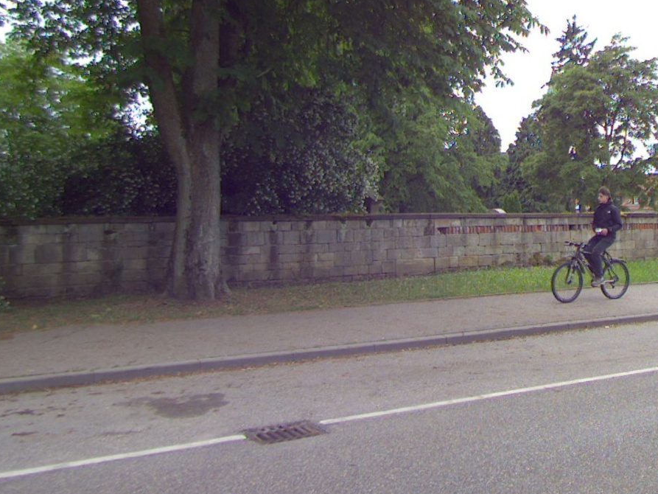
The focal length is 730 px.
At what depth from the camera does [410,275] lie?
47.9ft

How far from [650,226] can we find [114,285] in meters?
13.7

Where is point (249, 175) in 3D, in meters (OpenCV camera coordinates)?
(-1.56, -1.41, 15.25)

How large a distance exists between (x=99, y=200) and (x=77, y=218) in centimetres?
98

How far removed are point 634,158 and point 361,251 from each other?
4936 centimetres

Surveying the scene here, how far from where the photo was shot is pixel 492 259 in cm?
1684

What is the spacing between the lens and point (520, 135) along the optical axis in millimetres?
68369

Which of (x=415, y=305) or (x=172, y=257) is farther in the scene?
(x=172, y=257)

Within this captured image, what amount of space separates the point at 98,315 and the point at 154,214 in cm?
367

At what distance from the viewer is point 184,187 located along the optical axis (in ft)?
40.5

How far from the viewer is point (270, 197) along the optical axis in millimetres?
14653

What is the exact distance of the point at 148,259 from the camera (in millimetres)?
14014

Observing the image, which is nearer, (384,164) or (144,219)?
(144,219)

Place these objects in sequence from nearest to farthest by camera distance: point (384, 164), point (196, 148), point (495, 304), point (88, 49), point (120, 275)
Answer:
point (495, 304)
point (196, 148)
point (120, 275)
point (88, 49)
point (384, 164)

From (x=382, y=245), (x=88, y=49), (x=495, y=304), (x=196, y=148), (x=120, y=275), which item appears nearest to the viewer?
(x=495, y=304)

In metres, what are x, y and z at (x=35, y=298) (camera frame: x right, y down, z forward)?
(-4.63, 0.75, 12.84)

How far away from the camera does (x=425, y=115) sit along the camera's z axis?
120ft

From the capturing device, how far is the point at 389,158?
37.3 meters

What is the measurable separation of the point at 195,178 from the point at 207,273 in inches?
59.3

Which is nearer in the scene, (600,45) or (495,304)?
(495,304)

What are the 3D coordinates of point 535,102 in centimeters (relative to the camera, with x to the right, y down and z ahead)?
(1521, -1025, 5165)

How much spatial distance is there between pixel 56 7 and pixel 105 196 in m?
4.46

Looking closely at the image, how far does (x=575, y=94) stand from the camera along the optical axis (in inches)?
2054
